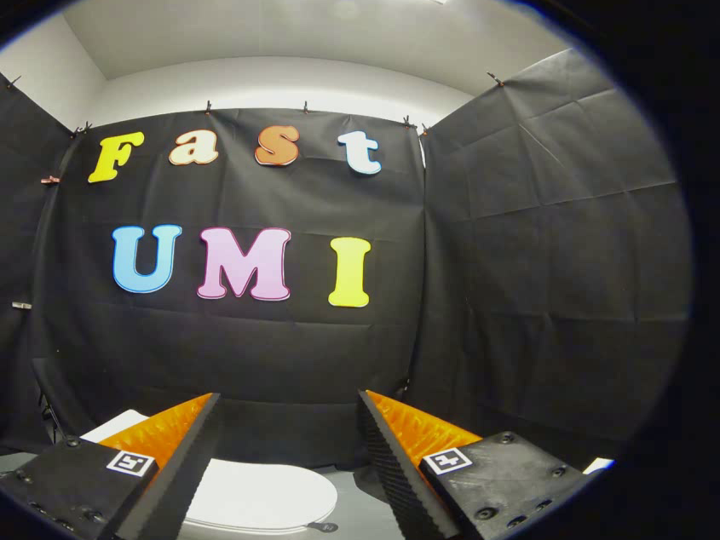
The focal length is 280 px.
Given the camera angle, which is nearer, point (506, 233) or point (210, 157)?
point (506, 233)

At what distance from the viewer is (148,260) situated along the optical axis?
2.987 ft

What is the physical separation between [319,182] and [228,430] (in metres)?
1.383

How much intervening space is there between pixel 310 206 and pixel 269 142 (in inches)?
17.52

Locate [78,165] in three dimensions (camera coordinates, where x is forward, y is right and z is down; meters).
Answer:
(0.774, -1.480, -0.711)

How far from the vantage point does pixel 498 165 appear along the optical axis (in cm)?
95.4

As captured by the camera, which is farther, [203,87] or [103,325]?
[203,87]

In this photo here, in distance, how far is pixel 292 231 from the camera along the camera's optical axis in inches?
44.01

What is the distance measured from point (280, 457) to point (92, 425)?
1.054 metres

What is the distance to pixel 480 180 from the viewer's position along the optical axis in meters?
1.042

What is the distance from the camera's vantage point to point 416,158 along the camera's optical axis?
1.352 m

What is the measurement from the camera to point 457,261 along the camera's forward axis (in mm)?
1125

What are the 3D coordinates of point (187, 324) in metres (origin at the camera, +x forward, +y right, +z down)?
(0.938, -0.693, 0.259)

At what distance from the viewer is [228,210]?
105.2 centimetres

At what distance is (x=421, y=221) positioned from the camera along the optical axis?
1.301 metres

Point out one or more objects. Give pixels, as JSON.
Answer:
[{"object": "toilet", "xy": [251, 508]}, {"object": "floor", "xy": [355, 517]}]

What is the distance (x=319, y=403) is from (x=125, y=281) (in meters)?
1.065

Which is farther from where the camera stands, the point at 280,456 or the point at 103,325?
the point at 280,456
